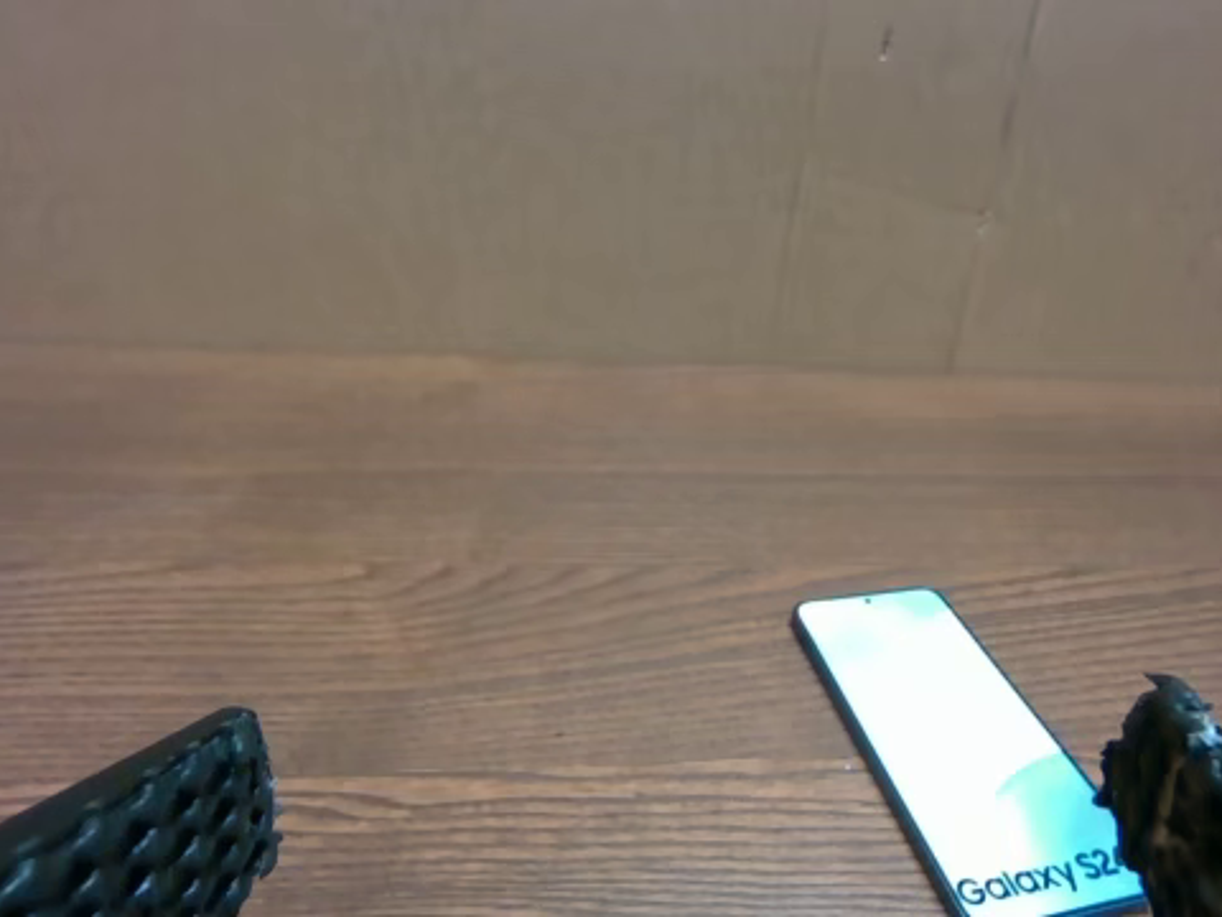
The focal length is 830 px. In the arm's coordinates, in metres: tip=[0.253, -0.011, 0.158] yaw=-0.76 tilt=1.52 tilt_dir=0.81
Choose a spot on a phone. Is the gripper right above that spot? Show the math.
Phone: at (989, 790)
Going straight down, the gripper lands: below the image
Offset right in the image ≈ 0.131 m
Offset up in the image ≈ 0.132 m
Image right, in the arm's axes = (cos(yaw), sin(yaw)) = (cos(-0.76), sin(-0.76)) = (0.725, -0.689)
Image up, in the arm's axes = (-sin(yaw), cos(yaw)) = (0.689, 0.725)
Move = offset right × image right + offset up × image up = 0.131 × (0.725, -0.689) + 0.132 × (0.689, 0.725) = (0.186, 0.005) m
New position = tip + move = (0.253, -0.011) + (0.186, 0.005) = (0.439, -0.006) m
Length of the move = √(0.186² + 0.005²) = 0.186 m
Lined up (within 0.02 m)? 0.186 ≥ 0.02, so no
